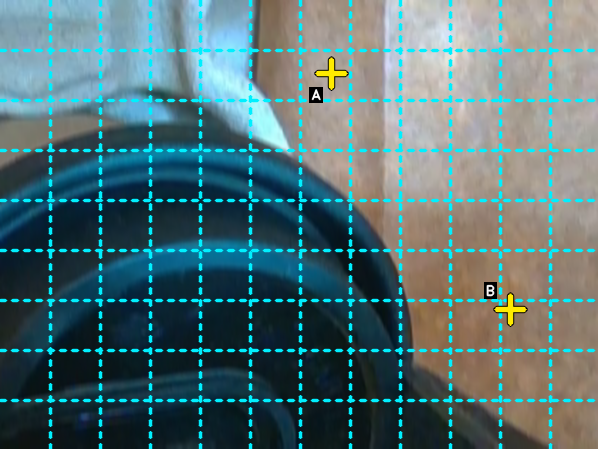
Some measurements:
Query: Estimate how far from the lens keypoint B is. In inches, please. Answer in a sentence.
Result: The distance between the camera and keypoint B comes out to 9.8 inches.
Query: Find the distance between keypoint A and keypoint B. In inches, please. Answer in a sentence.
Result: The actual distance between keypoint A and keypoint B is close to 3.1 inches.
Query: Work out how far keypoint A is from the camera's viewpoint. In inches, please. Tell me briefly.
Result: Keypoint A sits 8.7 inches from the camera.
